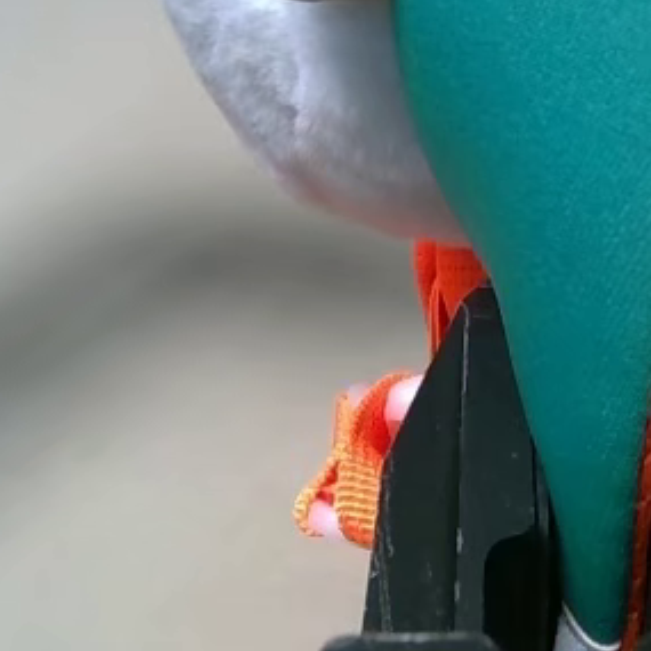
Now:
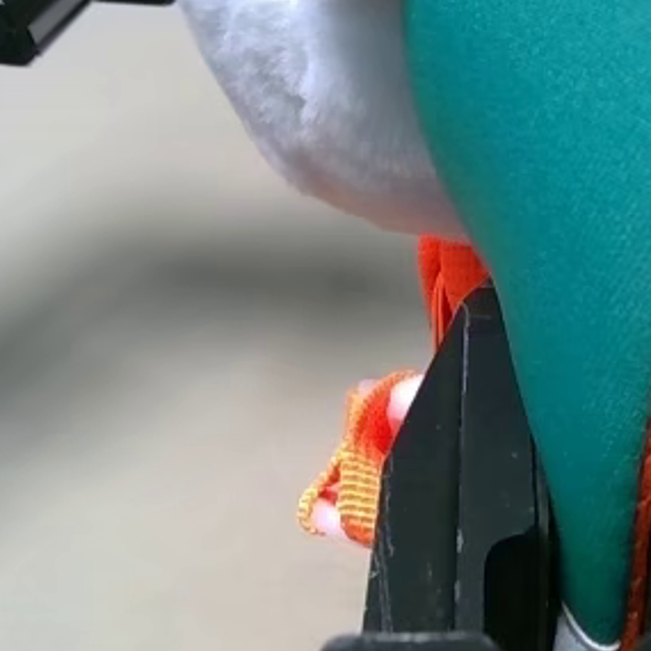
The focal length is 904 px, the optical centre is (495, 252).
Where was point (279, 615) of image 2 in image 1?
[282, 619]
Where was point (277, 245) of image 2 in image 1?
[276, 248]
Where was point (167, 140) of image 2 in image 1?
[165, 144]
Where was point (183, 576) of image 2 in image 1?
[185, 581]
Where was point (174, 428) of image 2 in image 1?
[175, 433]
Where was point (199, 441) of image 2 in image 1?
[200, 446]
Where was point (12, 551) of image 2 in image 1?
[14, 558]
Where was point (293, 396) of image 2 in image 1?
[293, 399]
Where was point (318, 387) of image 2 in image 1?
[318, 389]
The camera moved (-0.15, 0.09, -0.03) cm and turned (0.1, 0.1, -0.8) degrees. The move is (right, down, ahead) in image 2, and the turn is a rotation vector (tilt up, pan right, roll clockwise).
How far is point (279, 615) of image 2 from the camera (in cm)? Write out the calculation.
Match in image 1: (282, 619)
Lens distortion: small
Without the rotation = (282, 619) rotated by (-0.1, -0.1, 0.8) degrees = (275, 618)
Disparity in x = 275 - 279 = -4 px, too small to triangulate
Depth ≈ 25.1 cm
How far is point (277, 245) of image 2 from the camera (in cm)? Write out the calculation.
Match in image 1: (276, 248)
Lens distortion: small
Without the rotation = (276, 248) rotated by (-0.1, -0.1, 0.8) degrees = (274, 247)
Disparity in x = 274 - 277 = -3 px, too small to triangulate
Depth ≈ 37.3 cm
